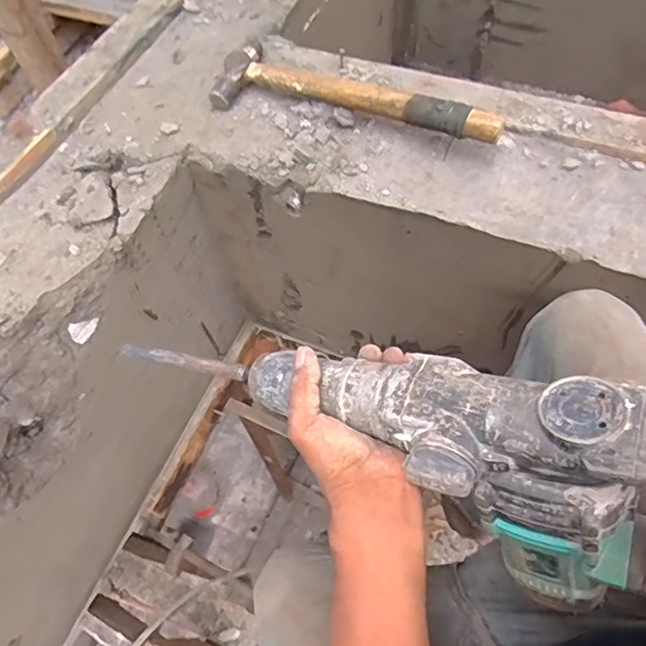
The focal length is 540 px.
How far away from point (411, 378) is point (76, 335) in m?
0.374

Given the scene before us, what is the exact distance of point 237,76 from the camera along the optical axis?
2.109ft

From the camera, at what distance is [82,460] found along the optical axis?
0.625 m

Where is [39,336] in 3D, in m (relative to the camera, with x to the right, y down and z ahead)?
(-0.283, 0.013, 0.542)

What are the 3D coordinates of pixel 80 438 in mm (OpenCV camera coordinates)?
(-273, 130, 612)

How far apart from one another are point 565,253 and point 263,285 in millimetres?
437

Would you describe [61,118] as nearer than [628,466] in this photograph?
No

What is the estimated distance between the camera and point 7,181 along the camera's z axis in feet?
2.010

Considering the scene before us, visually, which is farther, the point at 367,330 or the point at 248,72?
the point at 367,330

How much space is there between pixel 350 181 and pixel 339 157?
36mm

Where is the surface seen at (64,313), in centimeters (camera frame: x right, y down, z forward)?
(-26.1, -1.0, 55.0)

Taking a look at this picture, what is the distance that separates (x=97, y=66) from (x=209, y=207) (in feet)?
0.742

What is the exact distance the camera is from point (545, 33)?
1.085 m

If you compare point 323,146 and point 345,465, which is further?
point 323,146

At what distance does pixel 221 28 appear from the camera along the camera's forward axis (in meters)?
0.747

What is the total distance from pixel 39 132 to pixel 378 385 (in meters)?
0.525

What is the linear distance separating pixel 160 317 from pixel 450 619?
0.470m

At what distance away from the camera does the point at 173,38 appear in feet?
2.434

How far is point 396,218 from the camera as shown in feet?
1.898

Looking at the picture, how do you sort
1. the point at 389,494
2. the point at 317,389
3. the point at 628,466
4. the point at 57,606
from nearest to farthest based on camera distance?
the point at 628,466
the point at 389,494
the point at 317,389
the point at 57,606

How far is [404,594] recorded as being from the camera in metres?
0.334

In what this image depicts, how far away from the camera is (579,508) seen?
0.329m

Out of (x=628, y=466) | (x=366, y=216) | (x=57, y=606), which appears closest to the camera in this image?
(x=628, y=466)
